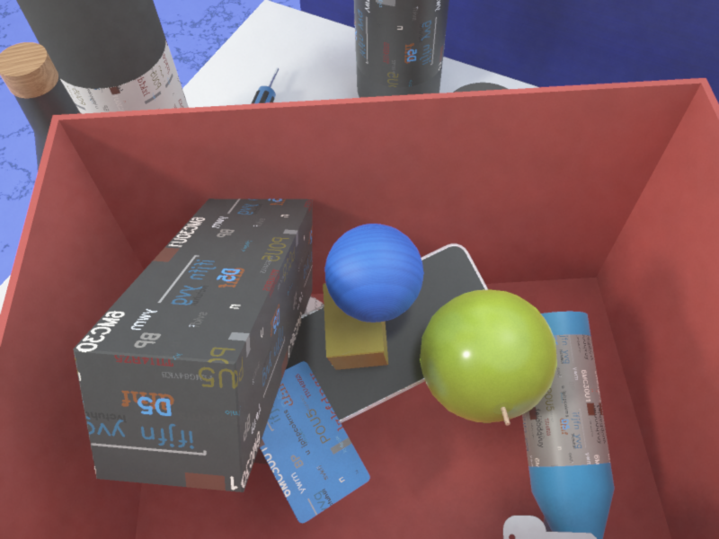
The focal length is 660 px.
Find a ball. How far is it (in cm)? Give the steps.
Position in the image: (374, 273)
Opposite edges: (374, 224), (374, 322)
Size in pixels = 322 - 224 = 98 px
Actual size ≈ 5.4 cm
Distance from the camera = focal length × actual size / size in pixels = 660 × 5.4 / 98 = 36.4 cm
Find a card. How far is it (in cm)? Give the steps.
Position in the image: (309, 446)
Opposite edges: (267, 461), (339, 421)
Size in pixels = √((339 - 267)² + (461 - 421)²) = 82 px
Actual size ≈ 5.3 cm
Distance from the camera = focal length × actual size / size in pixels = 660 × 5.3 / 82 = 42.7 cm
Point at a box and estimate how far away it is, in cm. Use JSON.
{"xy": [199, 347], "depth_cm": 27.9}
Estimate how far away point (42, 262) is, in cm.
34.9
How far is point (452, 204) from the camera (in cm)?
46.7
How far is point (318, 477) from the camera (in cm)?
40.2
